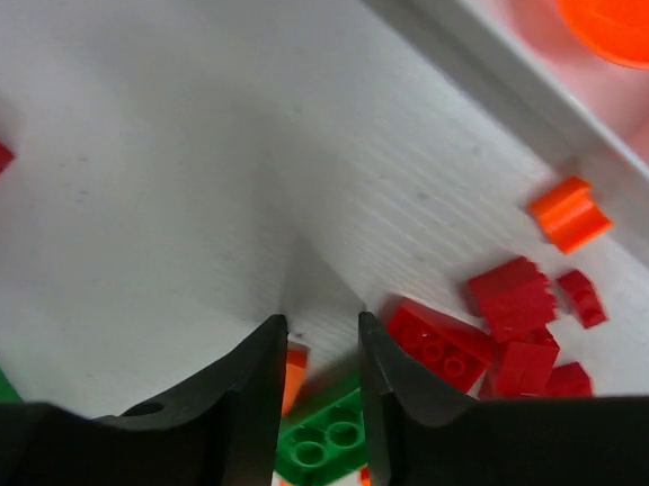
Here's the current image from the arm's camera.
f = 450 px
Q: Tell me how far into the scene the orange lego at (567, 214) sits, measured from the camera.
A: The orange lego at (567, 214) is at a depth of 130 millimetres.
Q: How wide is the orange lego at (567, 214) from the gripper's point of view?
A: Measured across, the orange lego at (567, 214) comes to 16 millimetres.
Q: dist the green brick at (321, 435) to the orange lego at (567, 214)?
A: As the crow flies, the green brick at (321, 435) to the orange lego at (567, 214) is 113 millimetres.
